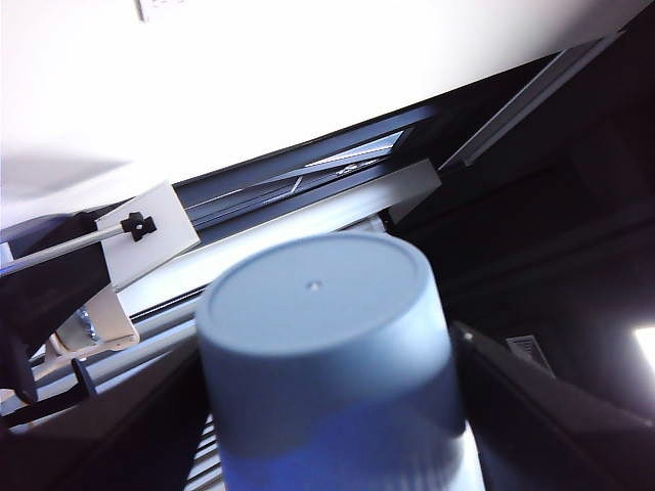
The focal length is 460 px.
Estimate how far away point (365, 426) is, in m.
0.090
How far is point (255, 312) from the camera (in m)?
0.101
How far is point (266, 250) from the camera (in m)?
0.125
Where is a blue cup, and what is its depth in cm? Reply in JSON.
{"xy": [329, 337], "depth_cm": 9.0}
